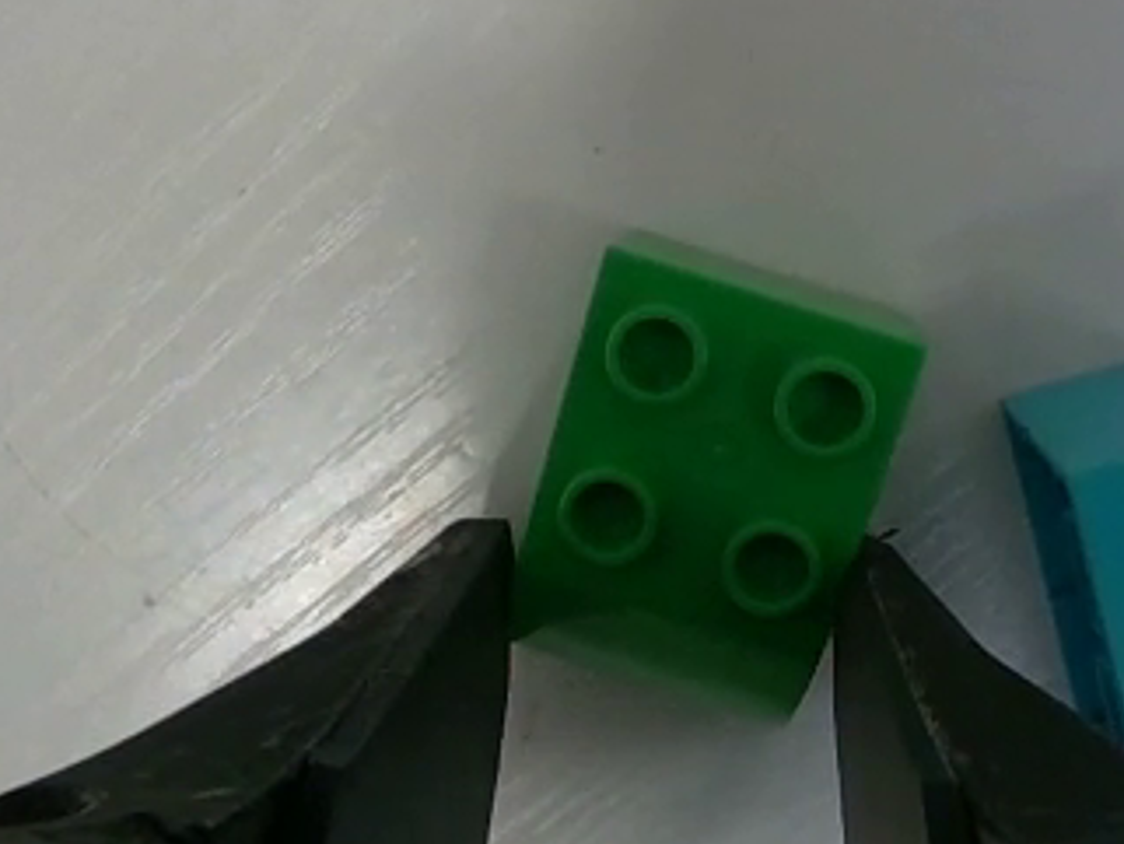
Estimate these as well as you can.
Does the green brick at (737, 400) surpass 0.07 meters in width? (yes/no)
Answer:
no
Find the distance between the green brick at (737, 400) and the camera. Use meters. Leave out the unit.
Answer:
0.132
